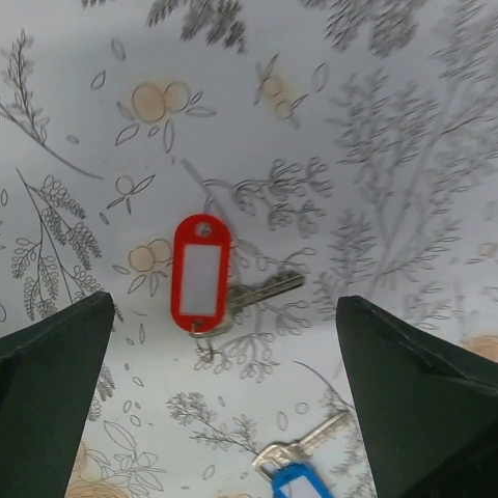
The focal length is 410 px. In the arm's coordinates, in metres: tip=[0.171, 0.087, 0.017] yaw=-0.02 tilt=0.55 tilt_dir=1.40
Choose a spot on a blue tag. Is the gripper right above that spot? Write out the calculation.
Blue tag: at (294, 481)
Going straight down, the gripper lands at: (220, 289)
Gap right in the image ≈ 0.036 m
Gap up in the image ≈ -0.105 m
Image right, in the arm's axes = (cos(yaw), sin(yaw)) = (cos(-0.02), sin(-0.02)) = (1.000, -0.020)
Image up, in the arm's axes = (-sin(yaw), cos(yaw)) = (0.020, 1.000)
Move = gap right × image right + gap up × image up = 0.036 × (1.000, -0.020) + (-0.105) × (0.020, 1.000) = (0.034, -0.106) m
Target = tip + move = (0.171, 0.087) + (0.034, -0.106) = (0.205, -0.019) m
Distance to move = √(0.034² + (-0.106)²) = 0.111 m
Lined up (within 0.02 m)? 0.111 ≥ 0.02, so no
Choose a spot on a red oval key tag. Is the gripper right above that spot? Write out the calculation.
Red oval key tag: at (201, 246)
Going straight down, the gripper lands at: (220, 289)
Gap right in the image ≈ -0.006 m
Gap up in the image ≈ 0.018 m
Image right, in the arm's axes = (cos(yaw), sin(yaw)) = (cos(-0.02), sin(-0.02)) = (1.000, -0.020)
Image up, in the arm's axes = (-sin(yaw), cos(yaw)) = (0.020, 1.000)
Move = gap right × image right + gap up × image up = -0.006 × (1.000, -0.020) + 0.018 × (0.020, 1.000) = (-0.006, 0.018) m
Target = tip + move = (0.171, 0.087) + (-0.006, 0.018) = (0.165, 0.105) m
Distance to move = √((-0.006)² + 0.018²) = 0.019 m
Lined up (within 0.02 m)? 0.019 < 0.02, so yes
